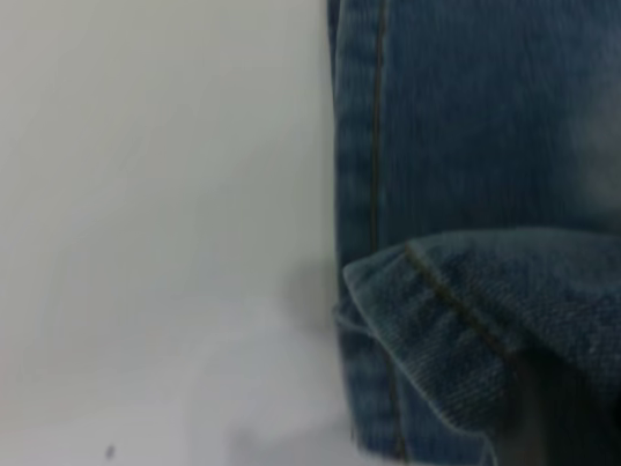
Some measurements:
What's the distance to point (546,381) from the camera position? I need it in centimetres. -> 11.3 centimetres
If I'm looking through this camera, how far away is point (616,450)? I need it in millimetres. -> 93 millimetres
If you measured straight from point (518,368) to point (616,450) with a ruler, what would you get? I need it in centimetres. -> 3.1 centimetres
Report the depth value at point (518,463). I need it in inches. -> 4.6 inches
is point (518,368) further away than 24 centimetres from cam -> No
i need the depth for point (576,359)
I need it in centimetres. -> 12.0 centimetres
